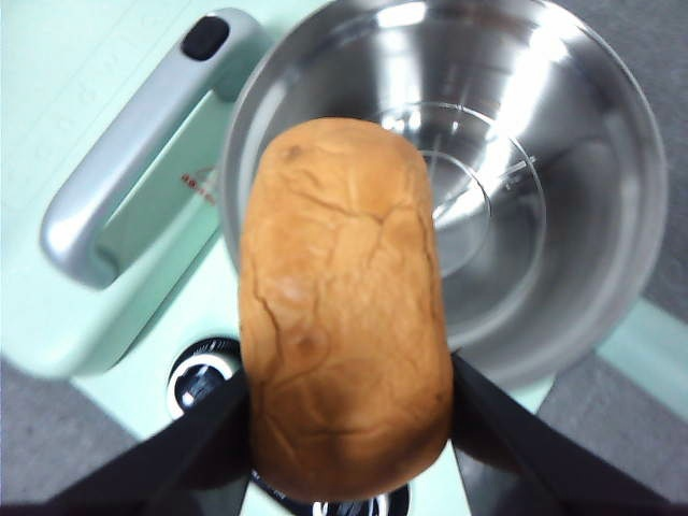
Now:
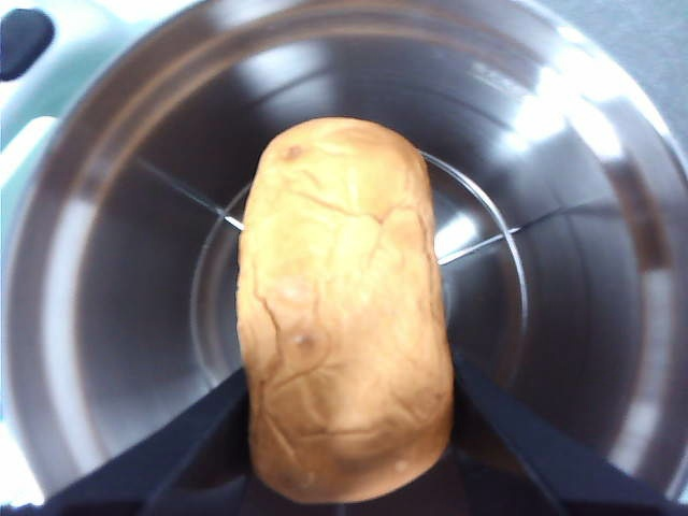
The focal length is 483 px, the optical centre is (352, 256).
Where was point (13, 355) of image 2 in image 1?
[228, 221]
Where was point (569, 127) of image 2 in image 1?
[565, 74]
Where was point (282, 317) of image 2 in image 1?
moved
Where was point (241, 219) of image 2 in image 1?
hidden
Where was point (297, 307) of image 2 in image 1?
moved
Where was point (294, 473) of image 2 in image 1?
moved
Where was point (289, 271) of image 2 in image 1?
moved
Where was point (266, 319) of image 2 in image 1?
moved
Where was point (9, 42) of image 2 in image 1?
[201, 41]
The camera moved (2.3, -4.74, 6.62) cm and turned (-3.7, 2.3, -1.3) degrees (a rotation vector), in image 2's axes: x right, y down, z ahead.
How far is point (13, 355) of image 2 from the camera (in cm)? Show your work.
In image 1: (228, 221)
Lens distortion: small
Corrected for the turn = (228, 221) rotated by (3.7, -2.3, 1.3) degrees = (207, 186)
Parallax in x = 207 - 13 = 194 px
Pixels from centre = 207 - 352 = -145 px
Depth = (focal length × move right - pixels from centre × move ahead) / parallax = (483 × 2.3 - (-145) × 6.62) / 194 = (1110.9 - (-959.9)) / 194 = 2070.8 / 194 = 10.7 cm
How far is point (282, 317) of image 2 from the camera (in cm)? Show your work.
In image 1: it moved, so can't triangulate
Estimated depth ≈ 9.2 cm
